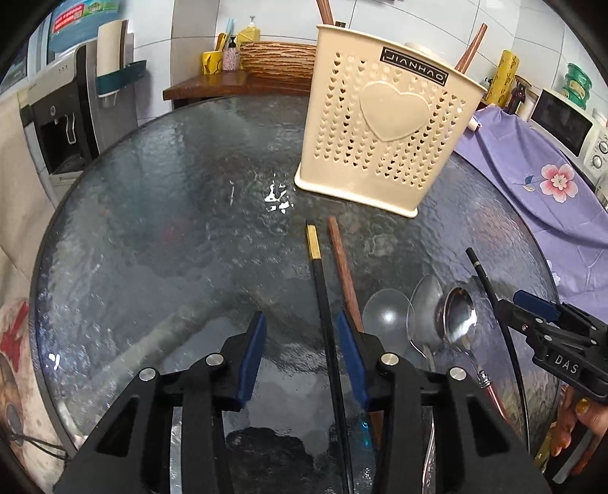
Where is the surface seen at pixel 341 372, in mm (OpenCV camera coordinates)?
(22, 69, 125)

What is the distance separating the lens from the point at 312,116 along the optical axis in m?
0.17

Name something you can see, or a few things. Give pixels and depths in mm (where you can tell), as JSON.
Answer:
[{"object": "round glass table", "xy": [171, 236]}, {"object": "water dispenser", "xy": [76, 106]}, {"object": "brown chopstick", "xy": [344, 274], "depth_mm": 161}, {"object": "black gold-tipped chopstick", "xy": [323, 304], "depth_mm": 148}, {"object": "cream utensil holder", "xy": [384, 137], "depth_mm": 167}]

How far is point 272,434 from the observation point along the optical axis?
0.10 m

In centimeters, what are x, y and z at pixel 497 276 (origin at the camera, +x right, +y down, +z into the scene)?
(22.5, 2.4, 20.0)

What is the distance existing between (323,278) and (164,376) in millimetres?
116

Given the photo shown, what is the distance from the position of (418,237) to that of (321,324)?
138 mm

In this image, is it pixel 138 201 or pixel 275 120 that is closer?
pixel 138 201

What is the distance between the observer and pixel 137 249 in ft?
0.50

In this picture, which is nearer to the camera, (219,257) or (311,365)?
(311,365)

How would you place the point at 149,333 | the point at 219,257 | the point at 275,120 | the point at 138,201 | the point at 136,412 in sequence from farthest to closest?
the point at 275,120 > the point at 138,201 > the point at 219,257 > the point at 149,333 > the point at 136,412

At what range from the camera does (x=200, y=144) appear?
0.26 meters

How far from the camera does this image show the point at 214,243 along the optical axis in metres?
0.17

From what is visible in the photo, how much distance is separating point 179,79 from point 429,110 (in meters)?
0.86

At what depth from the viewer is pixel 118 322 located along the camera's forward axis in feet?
0.38

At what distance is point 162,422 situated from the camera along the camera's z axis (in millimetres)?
51

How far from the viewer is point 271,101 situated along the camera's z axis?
0.43 metres

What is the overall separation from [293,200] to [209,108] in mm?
334
